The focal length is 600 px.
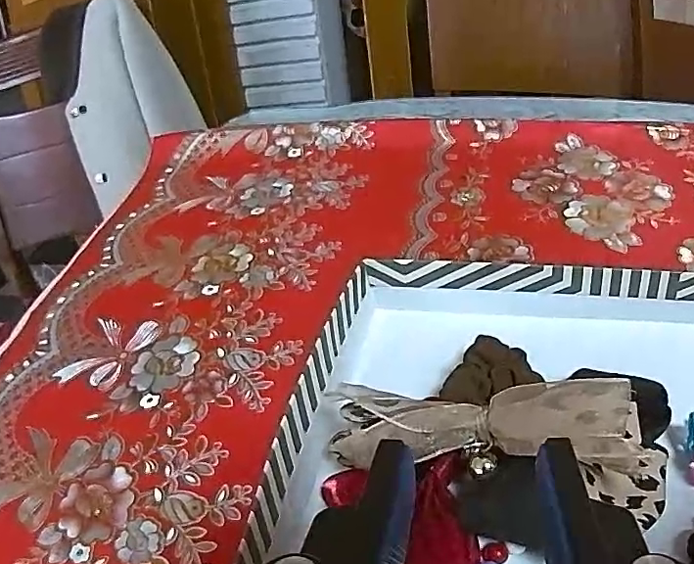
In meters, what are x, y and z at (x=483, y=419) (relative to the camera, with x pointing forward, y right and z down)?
(0.225, 0.052, 0.053)

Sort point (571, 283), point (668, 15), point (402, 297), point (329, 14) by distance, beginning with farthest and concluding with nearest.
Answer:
1. point (329, 14)
2. point (668, 15)
3. point (402, 297)
4. point (571, 283)

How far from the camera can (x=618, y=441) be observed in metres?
0.192

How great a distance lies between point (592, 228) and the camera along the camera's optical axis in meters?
0.408

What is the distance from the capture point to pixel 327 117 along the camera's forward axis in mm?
665

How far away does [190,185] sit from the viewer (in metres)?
0.572

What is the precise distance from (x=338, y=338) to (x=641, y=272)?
170mm

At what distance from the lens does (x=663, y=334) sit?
12.05 inches

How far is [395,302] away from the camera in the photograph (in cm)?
35.9

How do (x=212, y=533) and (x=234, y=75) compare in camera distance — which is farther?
(x=234, y=75)

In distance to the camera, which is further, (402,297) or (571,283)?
(402,297)

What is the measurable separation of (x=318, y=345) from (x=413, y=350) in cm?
6.3

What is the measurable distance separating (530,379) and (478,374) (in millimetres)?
24

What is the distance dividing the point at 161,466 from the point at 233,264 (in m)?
0.179

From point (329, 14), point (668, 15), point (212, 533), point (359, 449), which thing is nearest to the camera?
point (359, 449)

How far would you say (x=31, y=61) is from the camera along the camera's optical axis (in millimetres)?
911

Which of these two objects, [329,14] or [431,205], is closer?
[431,205]

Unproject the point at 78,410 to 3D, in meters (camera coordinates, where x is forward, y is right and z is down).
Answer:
(0.349, -0.173, 0.077)

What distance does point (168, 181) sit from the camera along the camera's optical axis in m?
0.588

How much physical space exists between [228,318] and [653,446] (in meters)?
0.270

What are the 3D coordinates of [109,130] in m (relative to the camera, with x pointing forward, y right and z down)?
(0.937, -0.408, -0.249)

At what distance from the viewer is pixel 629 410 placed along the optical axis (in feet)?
0.658

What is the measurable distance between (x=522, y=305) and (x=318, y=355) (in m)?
0.122
